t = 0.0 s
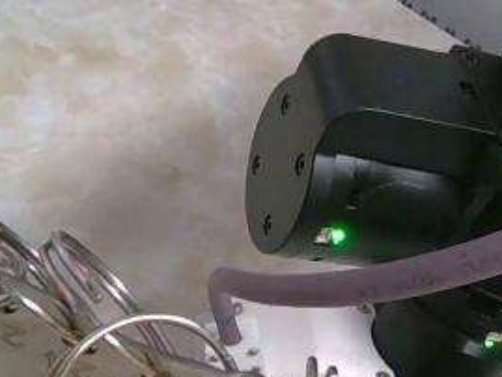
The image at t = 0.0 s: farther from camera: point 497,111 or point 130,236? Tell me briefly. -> Point 130,236, by depth.
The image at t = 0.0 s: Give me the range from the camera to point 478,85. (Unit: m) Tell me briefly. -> The camera is 0.219 m from point 478,85.
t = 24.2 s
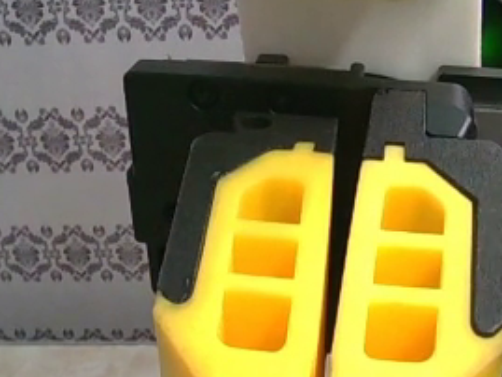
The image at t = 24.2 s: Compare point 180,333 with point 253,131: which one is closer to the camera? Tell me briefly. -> That would be point 180,333.
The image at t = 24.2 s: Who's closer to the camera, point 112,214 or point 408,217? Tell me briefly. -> That would be point 408,217.
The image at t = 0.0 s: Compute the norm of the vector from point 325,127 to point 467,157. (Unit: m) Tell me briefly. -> About 0.043 m apart.
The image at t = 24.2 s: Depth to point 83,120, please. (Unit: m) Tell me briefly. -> Around 0.770 m.
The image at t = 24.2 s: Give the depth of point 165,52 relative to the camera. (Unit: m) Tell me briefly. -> The camera is 0.731 m from point 165,52.
